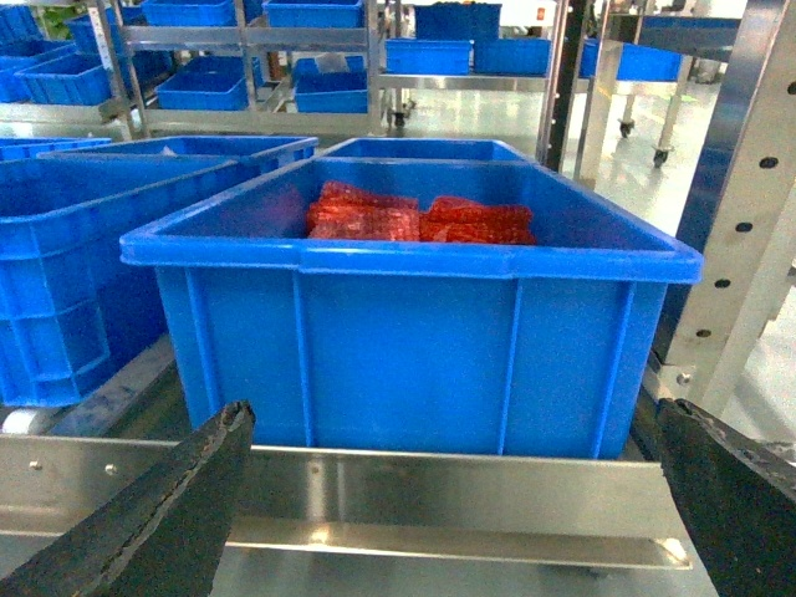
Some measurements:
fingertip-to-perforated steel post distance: 393 mm
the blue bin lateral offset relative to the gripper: 9 mm to the left
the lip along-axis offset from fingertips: 192 mm
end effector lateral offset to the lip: 9 mm to the left
